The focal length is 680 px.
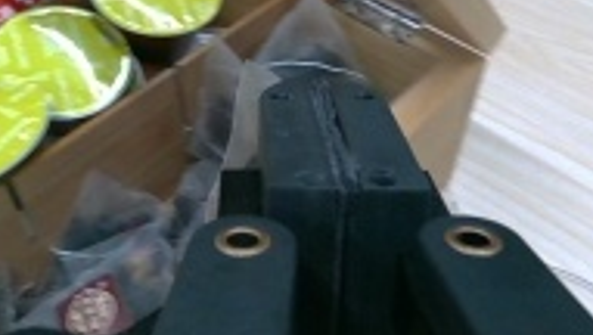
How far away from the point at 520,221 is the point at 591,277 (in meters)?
0.034

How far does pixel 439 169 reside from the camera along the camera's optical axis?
0.276 meters

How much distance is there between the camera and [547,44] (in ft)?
1.195

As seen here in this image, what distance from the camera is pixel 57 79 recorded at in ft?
0.791

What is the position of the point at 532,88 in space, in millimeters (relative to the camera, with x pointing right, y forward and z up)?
(118, 343, 40)

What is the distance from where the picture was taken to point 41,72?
0.241m

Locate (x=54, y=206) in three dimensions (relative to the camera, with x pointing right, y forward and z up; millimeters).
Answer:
(-82, 225, -13)

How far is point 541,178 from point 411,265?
0.251 m

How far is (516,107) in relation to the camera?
0.335m

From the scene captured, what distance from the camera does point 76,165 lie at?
223 mm

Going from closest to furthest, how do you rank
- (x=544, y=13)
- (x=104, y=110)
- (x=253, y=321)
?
(x=253, y=321)
(x=104, y=110)
(x=544, y=13)

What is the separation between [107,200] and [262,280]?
0.184 metres

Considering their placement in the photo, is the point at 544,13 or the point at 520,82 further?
the point at 544,13

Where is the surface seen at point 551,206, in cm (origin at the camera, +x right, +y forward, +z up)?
(10.8, 29.8, -1.6)

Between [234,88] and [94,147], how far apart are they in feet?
0.168

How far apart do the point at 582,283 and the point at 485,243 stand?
0.732 feet

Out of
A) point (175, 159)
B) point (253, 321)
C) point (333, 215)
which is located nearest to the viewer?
point (253, 321)

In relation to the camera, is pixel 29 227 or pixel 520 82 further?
pixel 520 82

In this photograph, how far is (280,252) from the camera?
0.237ft

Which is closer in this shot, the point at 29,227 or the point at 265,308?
the point at 265,308

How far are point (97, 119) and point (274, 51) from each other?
0.072 m

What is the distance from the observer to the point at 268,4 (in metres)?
0.262

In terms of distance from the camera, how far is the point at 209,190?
24.1cm
